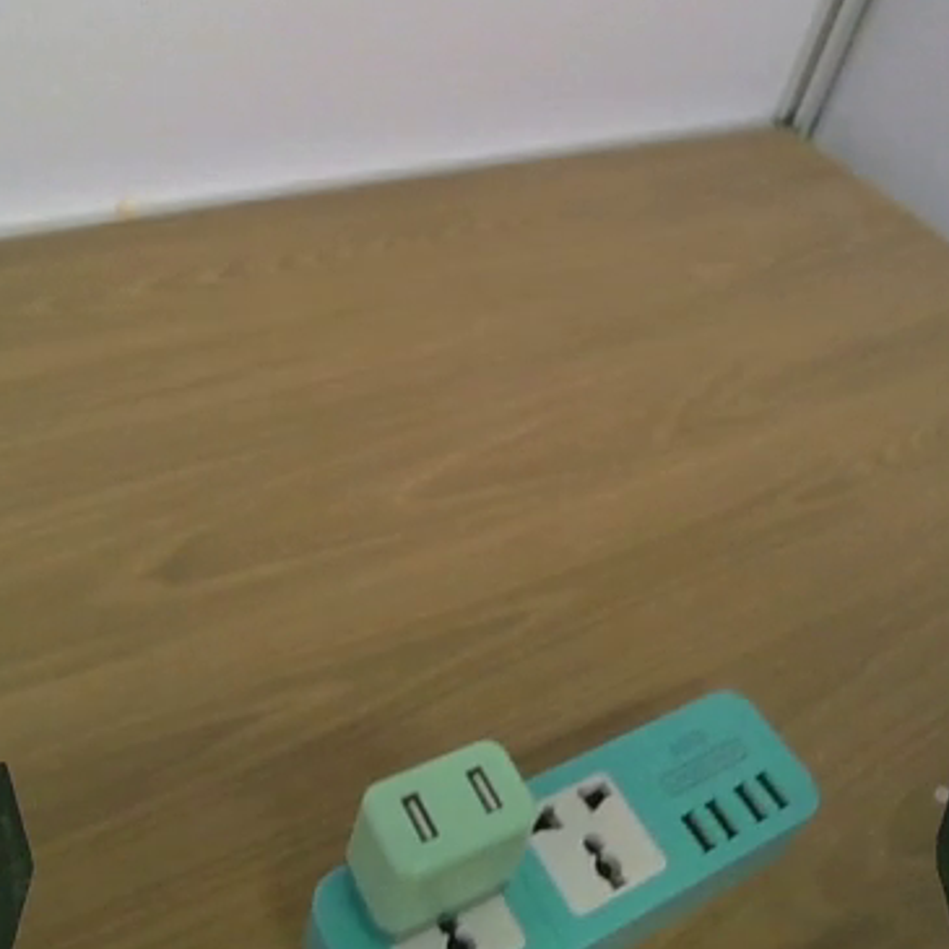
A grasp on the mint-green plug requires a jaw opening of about 5 cm.
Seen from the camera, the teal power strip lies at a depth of 29 cm.
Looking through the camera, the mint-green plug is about 24 cm away.
